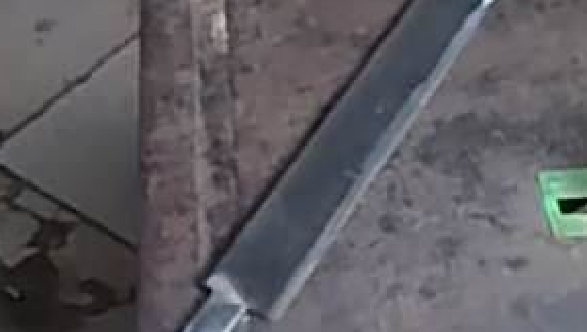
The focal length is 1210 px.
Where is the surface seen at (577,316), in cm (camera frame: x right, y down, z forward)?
(10.2, 5.4, 43.1)

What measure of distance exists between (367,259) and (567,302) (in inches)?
2.94

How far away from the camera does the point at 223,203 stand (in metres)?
0.469

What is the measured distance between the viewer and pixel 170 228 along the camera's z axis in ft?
1.512

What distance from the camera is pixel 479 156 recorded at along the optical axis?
0.480 meters

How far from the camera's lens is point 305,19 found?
20.84 inches

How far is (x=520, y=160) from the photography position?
47.8cm

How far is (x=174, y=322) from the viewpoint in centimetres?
43.4

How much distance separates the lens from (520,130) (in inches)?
19.20

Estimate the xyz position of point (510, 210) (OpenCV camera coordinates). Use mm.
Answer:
(83, 17, 463)

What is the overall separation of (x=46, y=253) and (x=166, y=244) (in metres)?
0.307

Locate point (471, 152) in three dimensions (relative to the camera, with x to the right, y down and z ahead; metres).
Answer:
(0.071, -0.005, 0.480)

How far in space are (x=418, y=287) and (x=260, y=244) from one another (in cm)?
6.0

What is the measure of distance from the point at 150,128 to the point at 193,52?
43 millimetres

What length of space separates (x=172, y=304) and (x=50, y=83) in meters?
0.421

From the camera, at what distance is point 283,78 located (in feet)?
1.662

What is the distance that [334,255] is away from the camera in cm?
45.1
